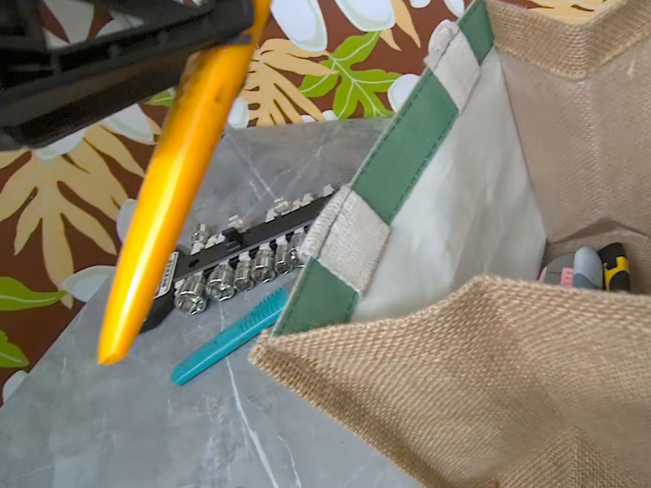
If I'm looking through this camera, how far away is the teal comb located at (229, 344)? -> The teal comb located at (229, 344) is at a depth of 52.7 cm.
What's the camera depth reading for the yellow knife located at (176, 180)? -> The scene depth at the yellow knife located at (176, 180) is 17.9 cm.
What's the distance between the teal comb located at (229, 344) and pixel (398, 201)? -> The estimated distance from pixel (398, 201) to the teal comb located at (229, 344) is 33.2 cm.
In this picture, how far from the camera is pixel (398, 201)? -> Pixel (398, 201) is at a depth of 24.5 cm.
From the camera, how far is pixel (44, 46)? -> The range from the camera to pixel (44, 46) is 14.5 cm.
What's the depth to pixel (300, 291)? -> Pixel (300, 291) has a depth from the camera of 20.3 cm.
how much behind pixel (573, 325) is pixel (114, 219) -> Compared with pixel (573, 325), pixel (114, 219) is farther from the lens by 69.5 cm.
